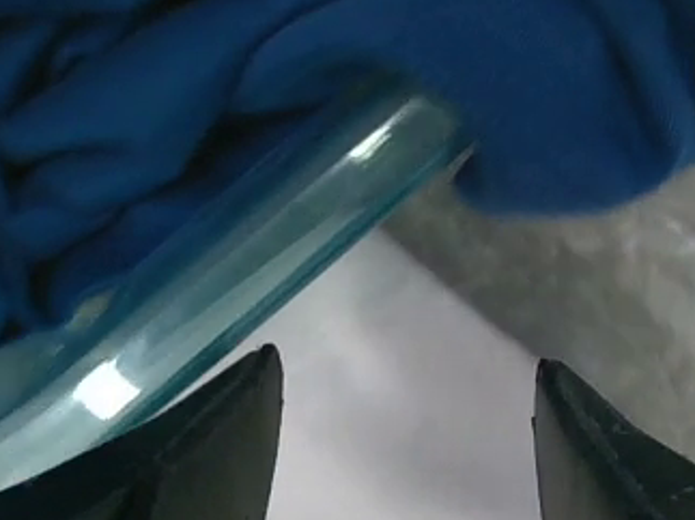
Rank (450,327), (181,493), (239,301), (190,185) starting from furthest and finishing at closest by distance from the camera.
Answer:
1. (450,327)
2. (190,185)
3. (239,301)
4. (181,493)

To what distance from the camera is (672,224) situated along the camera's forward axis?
0.673ft

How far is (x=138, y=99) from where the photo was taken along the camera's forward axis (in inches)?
6.09

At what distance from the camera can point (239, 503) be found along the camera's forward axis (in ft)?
0.400

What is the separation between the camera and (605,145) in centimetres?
11.9

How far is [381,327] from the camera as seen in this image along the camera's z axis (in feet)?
0.689

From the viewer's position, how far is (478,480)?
213 mm

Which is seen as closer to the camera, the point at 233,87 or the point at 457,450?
the point at 233,87

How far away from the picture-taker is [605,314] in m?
0.208

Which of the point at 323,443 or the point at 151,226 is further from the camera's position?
the point at 323,443

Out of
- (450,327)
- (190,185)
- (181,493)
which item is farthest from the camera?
(450,327)

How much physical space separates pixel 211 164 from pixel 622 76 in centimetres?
9.0

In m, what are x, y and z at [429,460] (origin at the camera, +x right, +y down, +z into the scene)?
(0.021, 0.051, 0.213)

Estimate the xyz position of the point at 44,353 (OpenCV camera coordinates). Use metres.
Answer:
(-0.063, 0.020, 0.184)

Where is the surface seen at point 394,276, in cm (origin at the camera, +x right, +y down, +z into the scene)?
(1.2, 0.4, 20.9)

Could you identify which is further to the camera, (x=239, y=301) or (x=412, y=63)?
(x=239, y=301)

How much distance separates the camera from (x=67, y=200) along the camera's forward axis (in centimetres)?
17.8

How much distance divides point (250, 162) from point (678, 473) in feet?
0.361

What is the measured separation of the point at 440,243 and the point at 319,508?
0.074 m

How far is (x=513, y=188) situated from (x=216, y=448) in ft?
0.181

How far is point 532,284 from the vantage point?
0.682 ft

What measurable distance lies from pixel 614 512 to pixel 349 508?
140mm

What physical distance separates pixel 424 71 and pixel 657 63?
0.110 feet
